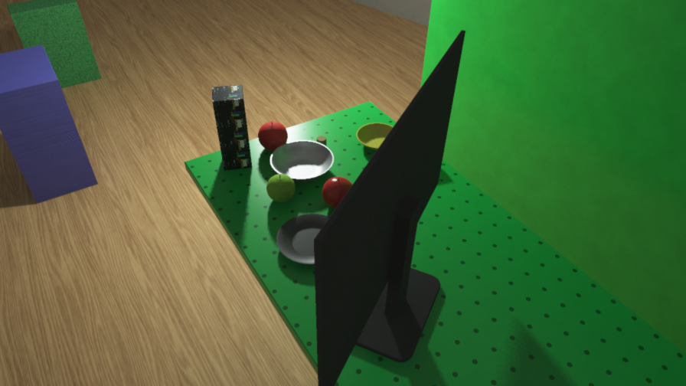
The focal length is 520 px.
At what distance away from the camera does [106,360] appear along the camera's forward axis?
1.801 metres

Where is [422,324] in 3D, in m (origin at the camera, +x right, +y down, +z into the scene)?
(0.153, 0.254, 1.006)

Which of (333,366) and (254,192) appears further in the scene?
(254,192)

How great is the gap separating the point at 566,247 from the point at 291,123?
1.822 metres

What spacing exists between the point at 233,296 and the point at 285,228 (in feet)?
3.059

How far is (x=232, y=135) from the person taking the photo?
129.9 cm

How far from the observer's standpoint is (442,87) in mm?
901

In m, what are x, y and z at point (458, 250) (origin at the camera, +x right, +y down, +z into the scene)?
(0.261, 0.128, 1.168)

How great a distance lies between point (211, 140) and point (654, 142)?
2169mm

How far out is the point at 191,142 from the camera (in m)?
2.767

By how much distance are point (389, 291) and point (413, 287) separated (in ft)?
0.383

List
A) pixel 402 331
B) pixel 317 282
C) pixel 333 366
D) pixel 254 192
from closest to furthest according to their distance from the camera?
pixel 317 282, pixel 333 366, pixel 402 331, pixel 254 192

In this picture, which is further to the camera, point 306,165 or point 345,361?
point 306,165

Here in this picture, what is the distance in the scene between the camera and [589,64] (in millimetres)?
1185

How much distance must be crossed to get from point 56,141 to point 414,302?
1.913 m

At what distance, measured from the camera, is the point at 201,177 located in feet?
4.412

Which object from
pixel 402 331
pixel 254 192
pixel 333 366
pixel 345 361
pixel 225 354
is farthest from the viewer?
pixel 225 354

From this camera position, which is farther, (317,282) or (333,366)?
(333,366)

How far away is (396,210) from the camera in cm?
85.0

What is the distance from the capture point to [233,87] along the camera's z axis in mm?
1277

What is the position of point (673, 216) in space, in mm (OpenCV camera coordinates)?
(723, 51, 1137)

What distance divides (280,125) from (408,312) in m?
0.637

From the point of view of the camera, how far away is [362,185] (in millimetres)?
623
